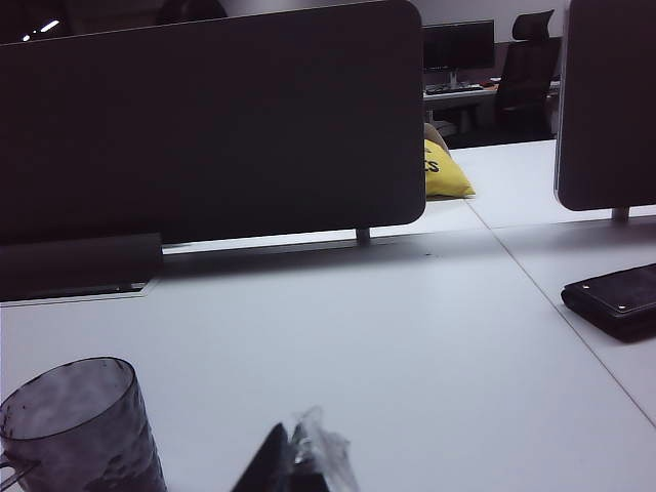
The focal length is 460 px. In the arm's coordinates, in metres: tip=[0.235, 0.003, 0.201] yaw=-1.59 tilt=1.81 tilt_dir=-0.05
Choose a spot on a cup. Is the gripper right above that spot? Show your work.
Cup: at (81, 429)
Spot straight below the gripper: below the image
Error right in the image ≈ -0.143 m
Error up in the image ≈ 0.129 m
Image right, in the arm's axes = (cos(yaw), sin(yaw)) = (cos(-1.59), sin(-1.59)) = (-0.019, -1.000)
Image up, in the arm's axes = (-sin(yaw), cos(yaw)) = (1.000, -0.019)
Move = error right × image right + error up × image up = -0.143 × (-0.019, -1.000) + 0.129 × (1.000, -0.019) = (0.132, 0.141) m
New position = tip + move = (0.235, 0.003) + (0.132, 0.141) = (0.367, 0.144) m
Distance to move = √(0.132² + 0.141²) = 0.193 m
Lined up (within 0.02 m)? 0.193 ≥ 0.02, so no
